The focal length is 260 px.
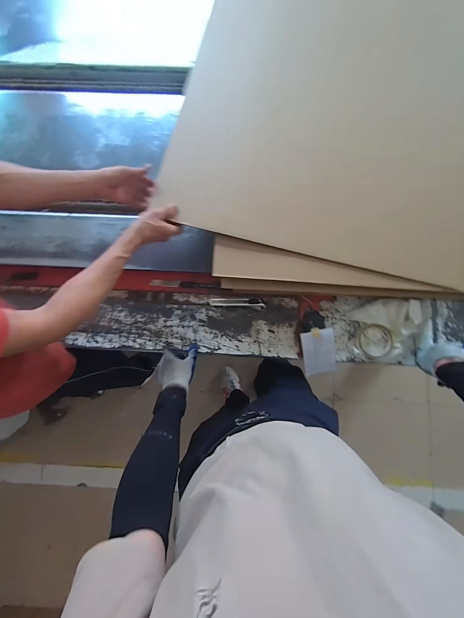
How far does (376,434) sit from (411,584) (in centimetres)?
112.2

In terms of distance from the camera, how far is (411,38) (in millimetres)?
414

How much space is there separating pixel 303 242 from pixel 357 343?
10.87 inches

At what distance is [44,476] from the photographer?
1.116 meters

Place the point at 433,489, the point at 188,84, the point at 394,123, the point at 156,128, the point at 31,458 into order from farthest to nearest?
1. the point at 31,458
2. the point at 433,489
3. the point at 156,128
4. the point at 188,84
5. the point at 394,123

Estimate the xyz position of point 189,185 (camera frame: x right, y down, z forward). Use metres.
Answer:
(-0.094, -0.272, 0.571)

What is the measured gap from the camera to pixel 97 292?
46.2 cm

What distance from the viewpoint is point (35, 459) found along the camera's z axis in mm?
1117

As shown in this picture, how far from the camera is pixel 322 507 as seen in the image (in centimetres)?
24.7

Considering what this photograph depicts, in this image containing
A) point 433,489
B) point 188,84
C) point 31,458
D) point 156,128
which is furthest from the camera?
point 31,458

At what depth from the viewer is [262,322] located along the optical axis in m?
0.647

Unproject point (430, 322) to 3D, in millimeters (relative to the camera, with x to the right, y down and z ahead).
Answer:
(441, 30, 577)

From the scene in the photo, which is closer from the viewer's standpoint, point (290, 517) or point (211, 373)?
point (290, 517)

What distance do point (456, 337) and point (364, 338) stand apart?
0.603 feet

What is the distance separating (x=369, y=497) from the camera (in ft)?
0.833

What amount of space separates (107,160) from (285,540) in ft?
2.751

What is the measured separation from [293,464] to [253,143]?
603 millimetres

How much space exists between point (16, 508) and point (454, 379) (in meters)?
1.579

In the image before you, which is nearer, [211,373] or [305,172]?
[305,172]

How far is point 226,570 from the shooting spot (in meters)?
0.203

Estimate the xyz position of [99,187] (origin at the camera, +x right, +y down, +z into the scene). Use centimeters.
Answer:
(-26.0, -24.0, 51.0)

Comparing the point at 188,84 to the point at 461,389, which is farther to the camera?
the point at 188,84

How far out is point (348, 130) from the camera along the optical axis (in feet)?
1.622
